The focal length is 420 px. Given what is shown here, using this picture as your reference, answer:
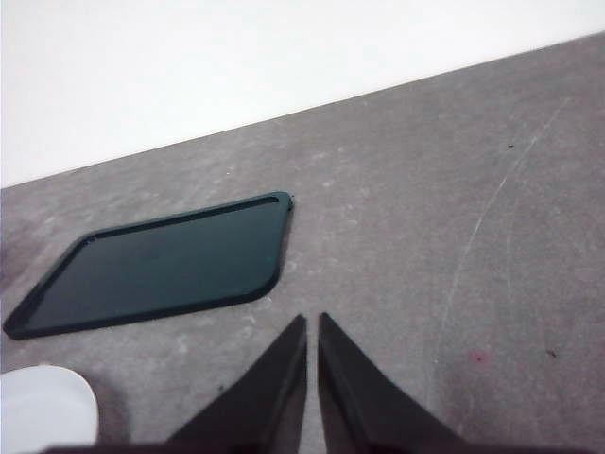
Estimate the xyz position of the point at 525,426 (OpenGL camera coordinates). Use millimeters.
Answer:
(103, -96, -205)

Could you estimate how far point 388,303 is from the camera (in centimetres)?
29.6

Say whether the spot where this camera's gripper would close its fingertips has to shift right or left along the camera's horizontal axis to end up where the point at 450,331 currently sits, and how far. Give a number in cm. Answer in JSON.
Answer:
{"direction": "right", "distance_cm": 8.5}

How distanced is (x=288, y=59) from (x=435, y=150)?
31.5cm

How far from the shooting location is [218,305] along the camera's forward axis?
13.45 inches

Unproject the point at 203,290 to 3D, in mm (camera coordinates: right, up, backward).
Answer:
(-89, -55, -359)

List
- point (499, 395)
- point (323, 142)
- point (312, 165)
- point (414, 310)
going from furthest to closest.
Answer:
point (323, 142)
point (312, 165)
point (414, 310)
point (499, 395)

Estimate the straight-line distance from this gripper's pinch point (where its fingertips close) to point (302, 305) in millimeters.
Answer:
198

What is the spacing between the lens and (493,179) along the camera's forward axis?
1.265 ft

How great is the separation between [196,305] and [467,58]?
55.3cm

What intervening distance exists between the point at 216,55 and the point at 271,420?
26.43 inches

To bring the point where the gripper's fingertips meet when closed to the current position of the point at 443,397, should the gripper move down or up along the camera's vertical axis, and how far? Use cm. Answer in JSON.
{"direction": "down", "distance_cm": 6.2}

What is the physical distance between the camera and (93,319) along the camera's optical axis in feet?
1.189

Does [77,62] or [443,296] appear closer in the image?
[443,296]

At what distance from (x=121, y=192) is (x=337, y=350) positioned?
601 mm

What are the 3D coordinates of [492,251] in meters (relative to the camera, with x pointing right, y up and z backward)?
(0.132, -0.018, -0.310)

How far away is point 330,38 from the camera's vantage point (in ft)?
2.103

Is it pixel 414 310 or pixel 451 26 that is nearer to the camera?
pixel 414 310

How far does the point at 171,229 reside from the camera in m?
0.477

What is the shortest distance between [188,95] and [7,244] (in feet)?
1.115

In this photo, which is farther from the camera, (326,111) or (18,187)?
(18,187)

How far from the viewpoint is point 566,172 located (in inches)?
14.25

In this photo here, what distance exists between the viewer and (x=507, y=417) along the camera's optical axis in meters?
0.210

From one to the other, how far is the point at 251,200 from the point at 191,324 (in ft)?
0.561

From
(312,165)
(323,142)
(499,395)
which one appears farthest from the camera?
(323,142)

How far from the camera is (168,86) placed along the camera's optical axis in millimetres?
689

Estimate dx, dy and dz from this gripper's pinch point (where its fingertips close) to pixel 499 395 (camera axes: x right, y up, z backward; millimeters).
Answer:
(97, -58, -97)
